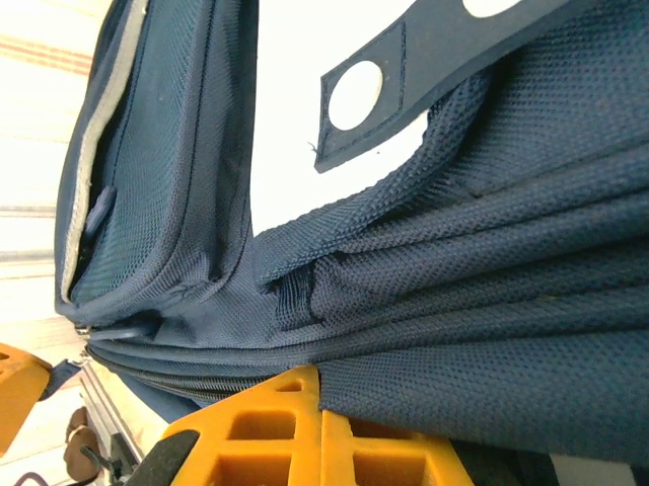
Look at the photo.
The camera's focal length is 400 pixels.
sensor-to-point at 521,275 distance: 6.6 cm
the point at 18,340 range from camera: 61.8 cm
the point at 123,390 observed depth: 51.2 cm
